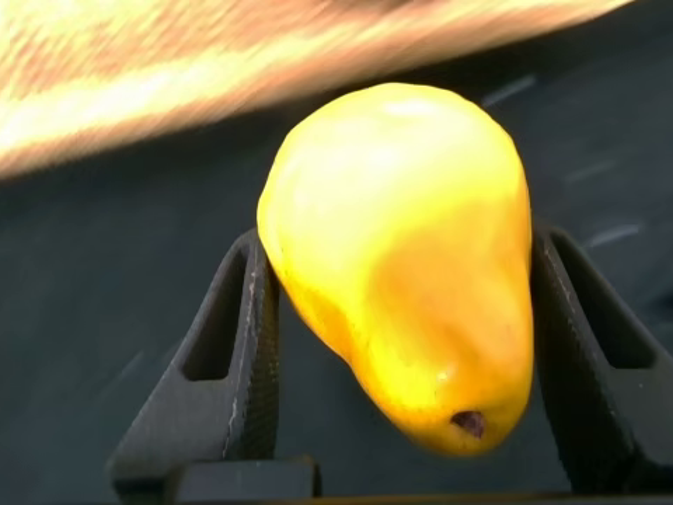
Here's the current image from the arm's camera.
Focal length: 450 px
- depth reading for the yellow pear seen at (403, 260): 8.3 cm
- closest between the point at (195, 435) and the point at (201, 220): the point at (195, 435)
- the point at (209, 37) vs the point at (135, 328) nearer camera: the point at (209, 37)
- the point at (431, 69) depth (from camera): 20.4 cm
